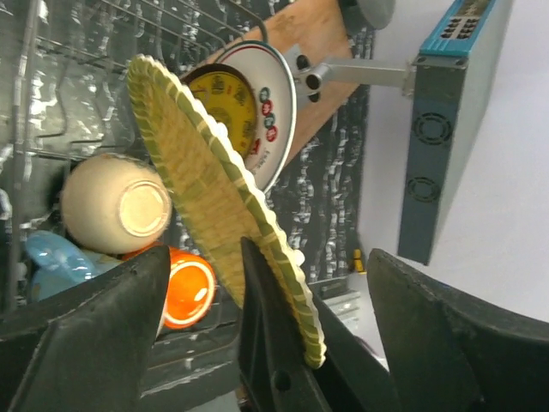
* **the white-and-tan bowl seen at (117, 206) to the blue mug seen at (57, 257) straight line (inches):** 3
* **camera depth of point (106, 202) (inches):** 14
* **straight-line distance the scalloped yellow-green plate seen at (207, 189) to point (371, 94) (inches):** 32
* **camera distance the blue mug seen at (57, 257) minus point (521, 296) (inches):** -17
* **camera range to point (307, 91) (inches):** 25
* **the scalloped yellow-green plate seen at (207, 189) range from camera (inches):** 8
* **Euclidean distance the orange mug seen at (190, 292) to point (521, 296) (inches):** 26
